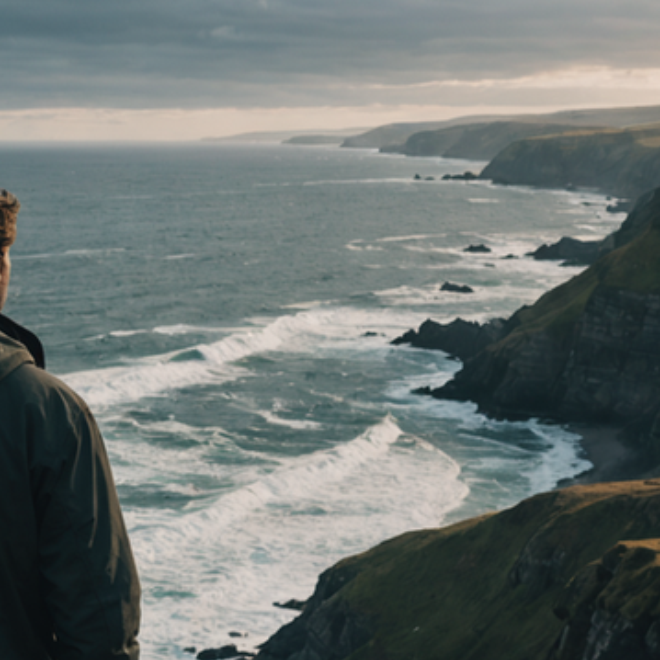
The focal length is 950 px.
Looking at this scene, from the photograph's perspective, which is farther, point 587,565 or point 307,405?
point 307,405

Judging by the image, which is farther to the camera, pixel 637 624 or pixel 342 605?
pixel 342 605

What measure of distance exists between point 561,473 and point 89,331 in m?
41.4

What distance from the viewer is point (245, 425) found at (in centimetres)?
5669

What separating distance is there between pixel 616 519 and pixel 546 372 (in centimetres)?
3553

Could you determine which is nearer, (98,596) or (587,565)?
(98,596)

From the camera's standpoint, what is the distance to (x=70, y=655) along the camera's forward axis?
159 inches

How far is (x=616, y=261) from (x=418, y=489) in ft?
85.2

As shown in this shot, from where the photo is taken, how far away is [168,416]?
57.7m

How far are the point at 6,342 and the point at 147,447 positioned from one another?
49.2 metres

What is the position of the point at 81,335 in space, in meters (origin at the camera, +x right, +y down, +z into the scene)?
(-20.32, 0.50, 76.21)

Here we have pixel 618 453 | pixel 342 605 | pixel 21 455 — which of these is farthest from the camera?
pixel 618 453

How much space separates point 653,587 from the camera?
19820 mm

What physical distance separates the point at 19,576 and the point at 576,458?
53617 millimetres

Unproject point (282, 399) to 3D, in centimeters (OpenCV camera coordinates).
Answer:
(-319, 453, 6224)

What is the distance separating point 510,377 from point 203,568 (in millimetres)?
29375

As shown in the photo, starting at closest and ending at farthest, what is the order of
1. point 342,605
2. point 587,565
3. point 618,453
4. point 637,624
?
1. point 637,624
2. point 587,565
3. point 342,605
4. point 618,453

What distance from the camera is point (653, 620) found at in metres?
19.5

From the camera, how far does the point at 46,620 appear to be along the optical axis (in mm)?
4179

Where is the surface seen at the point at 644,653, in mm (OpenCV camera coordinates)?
(5948, 6181, 19543)

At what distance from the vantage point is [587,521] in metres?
27.8

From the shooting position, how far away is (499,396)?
205 ft

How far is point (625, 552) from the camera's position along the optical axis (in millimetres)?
21952
